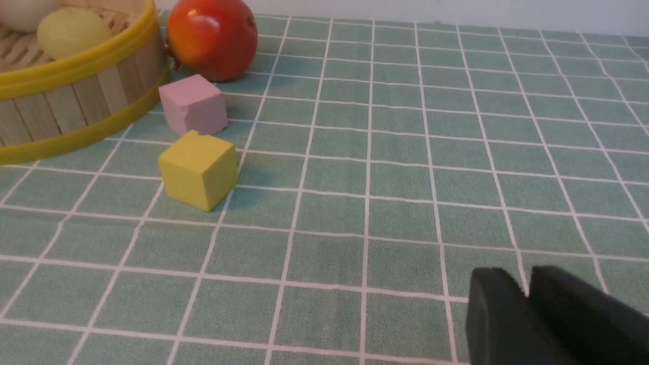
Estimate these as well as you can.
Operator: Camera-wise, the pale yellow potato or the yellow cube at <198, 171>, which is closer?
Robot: the yellow cube
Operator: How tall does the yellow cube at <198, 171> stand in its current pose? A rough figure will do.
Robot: 36 mm
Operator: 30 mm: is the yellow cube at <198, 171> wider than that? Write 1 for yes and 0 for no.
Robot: 1
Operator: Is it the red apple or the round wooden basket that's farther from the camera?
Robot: the red apple
